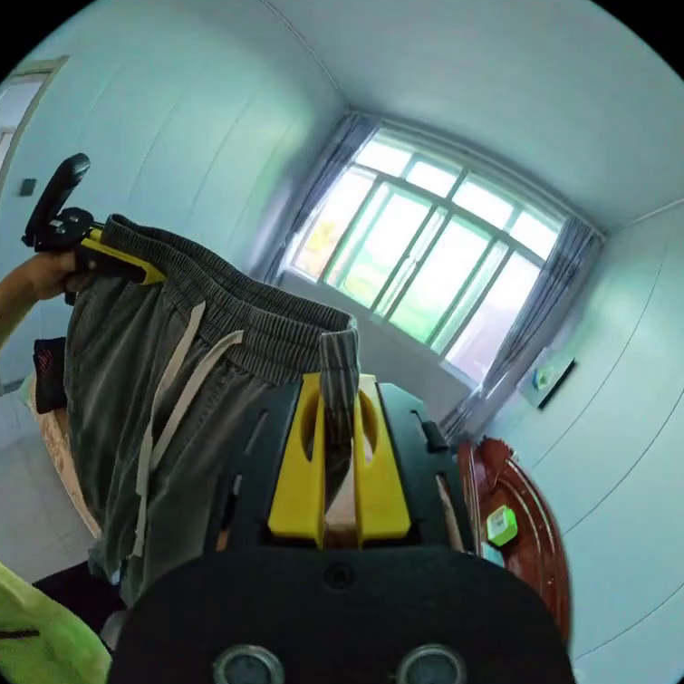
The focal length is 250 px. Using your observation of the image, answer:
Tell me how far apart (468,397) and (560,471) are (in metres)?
1.445

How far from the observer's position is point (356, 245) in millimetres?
2884

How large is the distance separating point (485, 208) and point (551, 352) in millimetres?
1608

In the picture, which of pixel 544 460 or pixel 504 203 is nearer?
pixel 544 460

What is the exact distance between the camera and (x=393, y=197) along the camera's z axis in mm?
2679

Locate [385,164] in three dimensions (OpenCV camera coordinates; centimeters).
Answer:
(49.3, -212.9, 265.7)

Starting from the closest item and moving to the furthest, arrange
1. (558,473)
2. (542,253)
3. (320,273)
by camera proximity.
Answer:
(558,473) → (542,253) → (320,273)

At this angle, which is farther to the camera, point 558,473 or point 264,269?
point 264,269

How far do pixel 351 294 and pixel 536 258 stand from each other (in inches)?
80.91

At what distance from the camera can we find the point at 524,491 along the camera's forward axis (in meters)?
1.082

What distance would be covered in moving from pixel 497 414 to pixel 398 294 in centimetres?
163.3

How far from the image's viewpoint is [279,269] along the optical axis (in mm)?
3091

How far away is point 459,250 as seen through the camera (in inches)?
96.35

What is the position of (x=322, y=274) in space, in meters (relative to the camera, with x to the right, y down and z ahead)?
(-0.240, -0.810, 3.051)

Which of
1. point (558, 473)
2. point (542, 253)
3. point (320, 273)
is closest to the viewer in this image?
point (558, 473)

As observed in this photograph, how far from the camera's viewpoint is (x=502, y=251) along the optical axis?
88.93 inches

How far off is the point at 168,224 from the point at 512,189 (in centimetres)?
329.7

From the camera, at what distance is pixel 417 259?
262.5 centimetres

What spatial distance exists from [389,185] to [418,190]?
0.352 m

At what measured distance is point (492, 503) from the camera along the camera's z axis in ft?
4.139

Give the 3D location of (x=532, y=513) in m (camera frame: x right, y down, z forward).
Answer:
(1.013, 0.850, 0.902)

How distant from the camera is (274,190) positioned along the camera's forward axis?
8.539ft
